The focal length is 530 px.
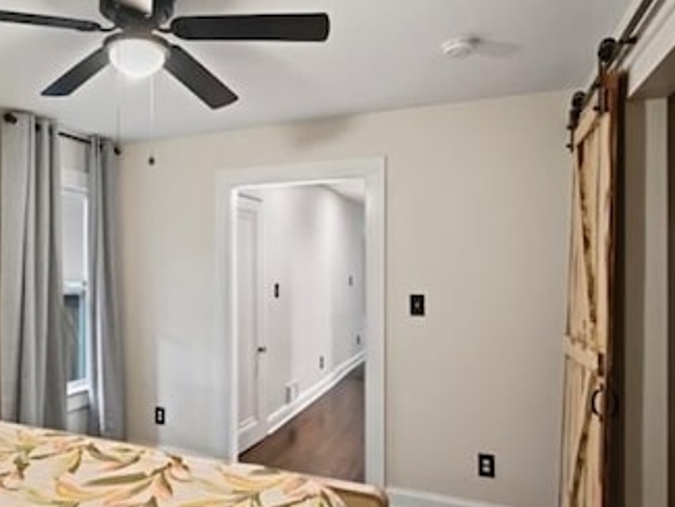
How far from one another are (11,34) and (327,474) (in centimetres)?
328

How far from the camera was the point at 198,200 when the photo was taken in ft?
12.1

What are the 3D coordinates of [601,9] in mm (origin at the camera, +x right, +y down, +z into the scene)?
(900, -865, 2316)

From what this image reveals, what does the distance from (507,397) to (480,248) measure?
0.84m

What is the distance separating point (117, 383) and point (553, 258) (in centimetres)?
282

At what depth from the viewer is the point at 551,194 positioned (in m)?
3.18

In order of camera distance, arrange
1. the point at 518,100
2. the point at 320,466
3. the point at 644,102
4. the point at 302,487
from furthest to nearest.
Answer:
the point at 320,466
the point at 518,100
the point at 644,102
the point at 302,487

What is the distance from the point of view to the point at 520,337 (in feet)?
10.4

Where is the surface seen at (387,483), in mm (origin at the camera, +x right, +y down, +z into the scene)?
(270, 1397, 3251)

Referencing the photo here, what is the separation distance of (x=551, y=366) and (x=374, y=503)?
1771 millimetres

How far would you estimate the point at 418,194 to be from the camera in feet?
11.0

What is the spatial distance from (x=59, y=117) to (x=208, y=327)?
169cm

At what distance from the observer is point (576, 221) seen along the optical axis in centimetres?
277

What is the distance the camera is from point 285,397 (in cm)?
497

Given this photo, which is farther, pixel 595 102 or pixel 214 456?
pixel 214 456

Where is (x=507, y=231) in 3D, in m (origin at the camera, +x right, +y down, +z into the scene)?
(0.87, -0.09, 3.23)

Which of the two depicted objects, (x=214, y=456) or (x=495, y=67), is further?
(x=214, y=456)

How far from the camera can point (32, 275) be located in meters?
2.84

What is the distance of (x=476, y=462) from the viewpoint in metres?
3.17

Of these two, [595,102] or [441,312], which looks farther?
[441,312]

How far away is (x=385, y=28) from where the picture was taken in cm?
231

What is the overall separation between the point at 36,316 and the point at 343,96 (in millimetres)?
2179

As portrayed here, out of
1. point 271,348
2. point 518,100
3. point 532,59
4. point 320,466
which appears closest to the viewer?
point 532,59
